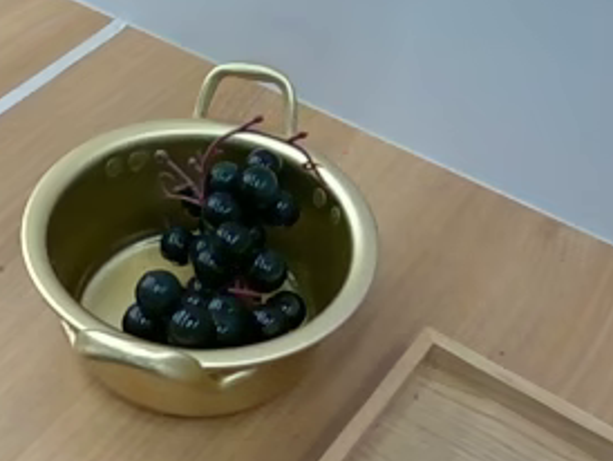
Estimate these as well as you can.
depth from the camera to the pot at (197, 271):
427 mm
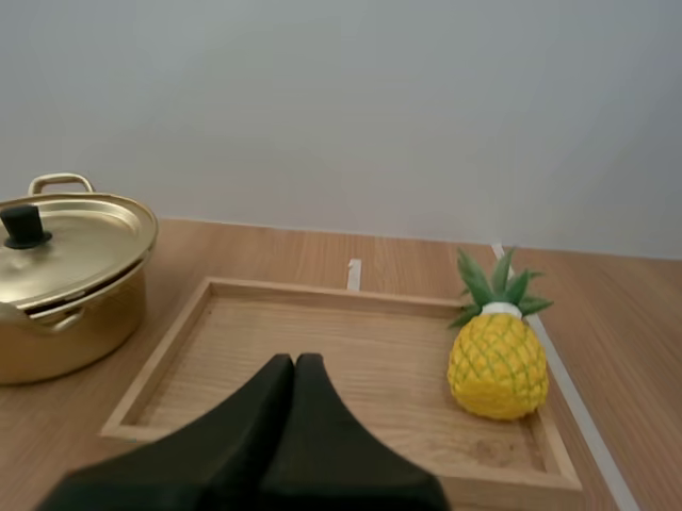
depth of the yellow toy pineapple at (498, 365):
235 mm
